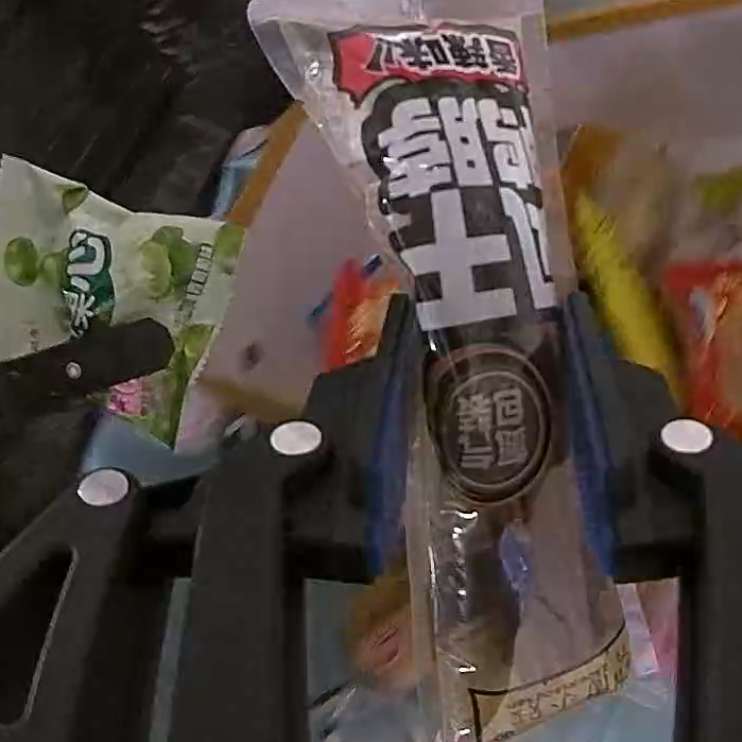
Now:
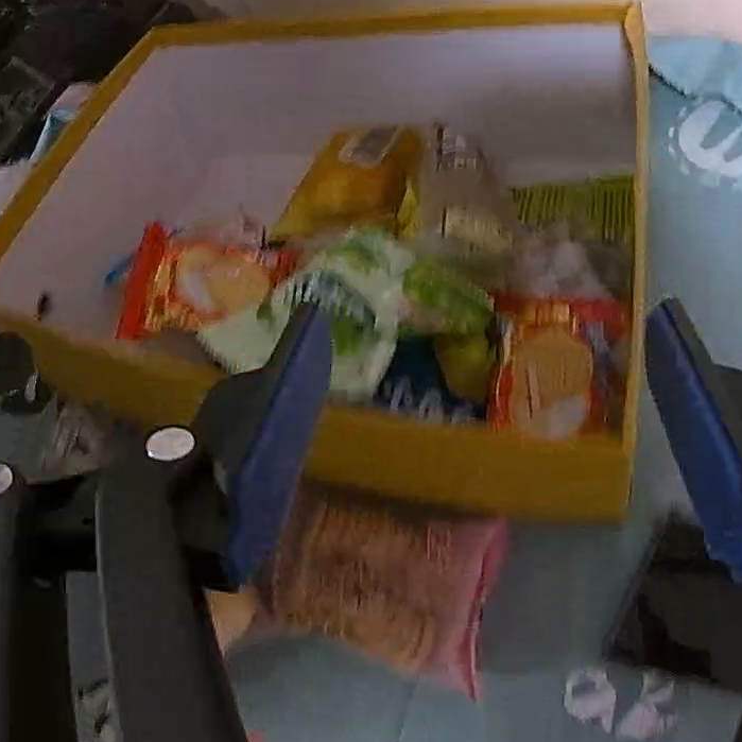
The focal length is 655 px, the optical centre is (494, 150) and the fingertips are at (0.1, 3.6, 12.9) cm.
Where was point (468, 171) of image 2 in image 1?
[651, 163]
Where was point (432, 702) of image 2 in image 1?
[636, 699]
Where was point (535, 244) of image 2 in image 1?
[725, 227]
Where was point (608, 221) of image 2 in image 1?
out of view
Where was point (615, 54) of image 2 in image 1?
out of view
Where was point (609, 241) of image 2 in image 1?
out of view
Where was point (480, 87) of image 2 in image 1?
[649, 78]
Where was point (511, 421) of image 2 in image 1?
[720, 396]
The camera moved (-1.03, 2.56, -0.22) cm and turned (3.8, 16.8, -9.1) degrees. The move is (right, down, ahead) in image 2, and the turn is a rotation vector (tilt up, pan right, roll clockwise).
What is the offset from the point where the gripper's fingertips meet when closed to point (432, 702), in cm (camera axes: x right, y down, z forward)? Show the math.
Match in image 1: (636, 699)
Lens distortion: too large to triangulate
Estimated depth: about 19.9 cm
Right of the camera: about -2.6 cm
Down from the camera: about 22.9 cm
From the fingertips = (right, down, depth) - fingertips = (-2.6, 22.9, 19.9) - (0.1, 3.6, 12.9) = (-2.7, 19.3, 7.0) cm
Between the fingers? no
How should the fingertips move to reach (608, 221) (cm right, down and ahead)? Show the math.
Match in image 1: out of view, so can't triangulate
Estimated depth: about 35.6 cm
Right of the camera = (x - centre x) * depth / focal length = (608 - 494) * 35.6 / 655 = 6.2 cm
Down from the camera = (y - centre y) * depth / focal length = (221 - 150) * 35.6 / 655 = 3.9 cm
From the fingertips = (right, down, depth) - fingertips = (6.2, 3.9, 35.6) - (0.1, 3.6, 12.9) = (6.1, 0.3, 22.7) cm
Between the fingers? no
